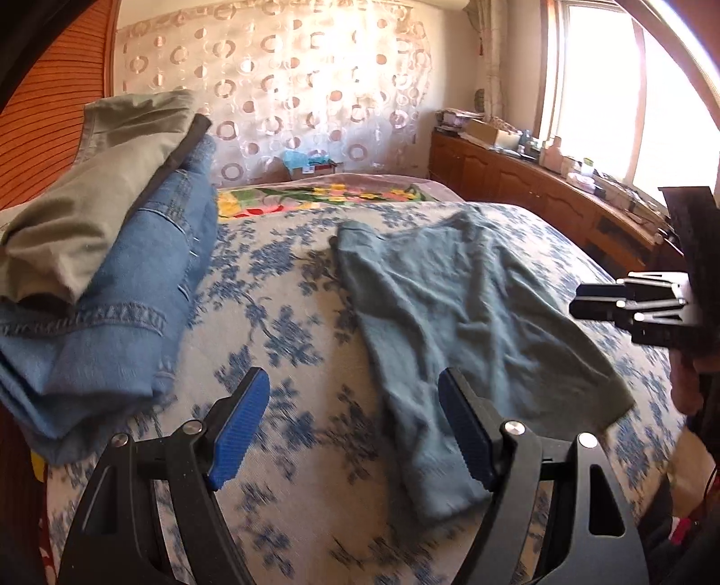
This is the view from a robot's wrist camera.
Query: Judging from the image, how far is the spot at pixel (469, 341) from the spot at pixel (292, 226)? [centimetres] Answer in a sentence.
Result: That's roughly 24.0 cm.
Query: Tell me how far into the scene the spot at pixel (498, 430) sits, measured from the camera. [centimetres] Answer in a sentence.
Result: Its depth is about 6.9 cm.
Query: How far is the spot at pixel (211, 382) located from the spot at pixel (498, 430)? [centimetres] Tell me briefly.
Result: Around 16.3 cm.
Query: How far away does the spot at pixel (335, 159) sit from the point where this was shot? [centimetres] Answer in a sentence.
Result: The camera is 188.6 cm from the spot at pixel (335, 159).
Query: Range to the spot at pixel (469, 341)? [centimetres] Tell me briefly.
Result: Looks like 18.9 cm.
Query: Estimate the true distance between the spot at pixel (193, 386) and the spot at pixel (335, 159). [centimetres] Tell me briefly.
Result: Roughly 207.0 cm.
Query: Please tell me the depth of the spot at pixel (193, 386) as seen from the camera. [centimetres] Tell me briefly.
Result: Close to 15.5 cm.
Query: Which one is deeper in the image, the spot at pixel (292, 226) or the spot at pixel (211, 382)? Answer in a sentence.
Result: The spot at pixel (292, 226) is further away.
